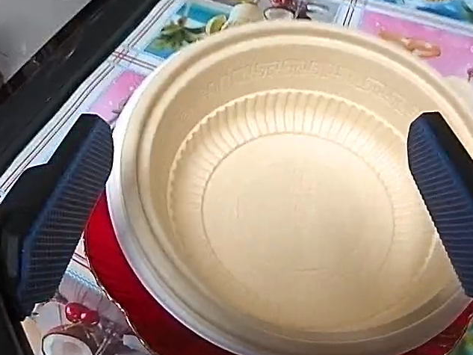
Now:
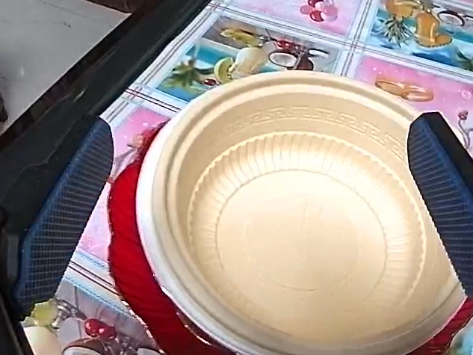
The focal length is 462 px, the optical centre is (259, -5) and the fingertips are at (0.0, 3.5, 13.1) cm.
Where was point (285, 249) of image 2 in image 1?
[281, 222]
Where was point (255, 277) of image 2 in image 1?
[247, 255]
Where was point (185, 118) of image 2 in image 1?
[162, 75]
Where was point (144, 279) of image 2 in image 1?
[116, 258]
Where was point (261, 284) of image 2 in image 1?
[253, 263]
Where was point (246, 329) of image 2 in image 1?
[231, 322]
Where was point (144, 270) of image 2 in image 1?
[115, 248]
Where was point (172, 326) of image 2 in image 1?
[151, 314]
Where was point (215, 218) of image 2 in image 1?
[201, 189]
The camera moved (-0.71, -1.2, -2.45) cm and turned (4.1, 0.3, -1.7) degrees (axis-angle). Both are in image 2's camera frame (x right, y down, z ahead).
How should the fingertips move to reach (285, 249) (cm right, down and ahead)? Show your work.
In image 1: (281, 222)
Lens distortion: too large to triangulate
Depth by eye ≈ 17.4 cm
Right of the camera ≈ 1.1 cm
Down from the camera ≈ 10.8 cm
From the fingertips = (right, down, depth) − fingertips = (1.1, 10.8, 17.4) − (0.0, 3.5, 13.1) = (1.1, 7.3, 4.3) cm
Between the fingers? no
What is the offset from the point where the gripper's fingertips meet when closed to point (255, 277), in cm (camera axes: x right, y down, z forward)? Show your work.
In image 1: (247, 255)
Lens distortion: too large to triangulate
Depth by eye ≈ 16.1 cm
Right of the camera ≈ -0.1 cm
Down from the camera ≈ 11.4 cm
From the fingertips = (right, down, depth) − fingertips = (-0.1, 11.4, 16.1) − (0.0, 3.5, 13.1) = (-0.1, 7.9, 3.0) cm
Between the fingers? no
